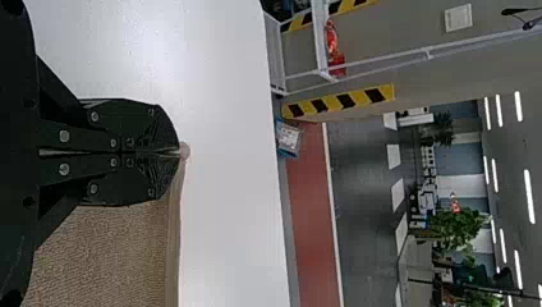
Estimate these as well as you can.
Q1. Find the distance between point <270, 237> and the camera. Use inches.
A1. 14.9 in, roughly.

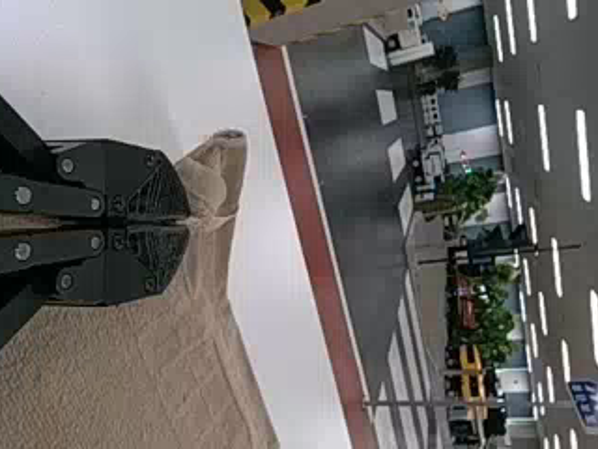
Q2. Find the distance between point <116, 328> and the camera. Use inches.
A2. 9.3 in, roughly.

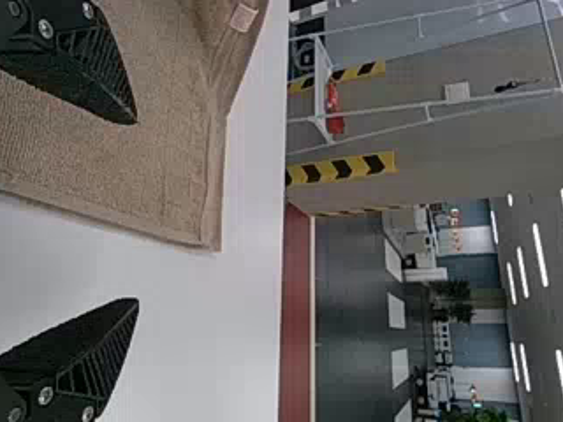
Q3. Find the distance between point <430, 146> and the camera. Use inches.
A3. 80.4 in, roughly.

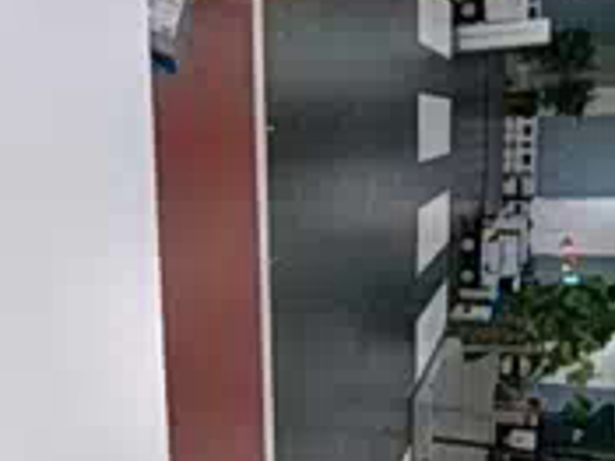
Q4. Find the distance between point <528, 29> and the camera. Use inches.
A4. 335.3 in, roughly.

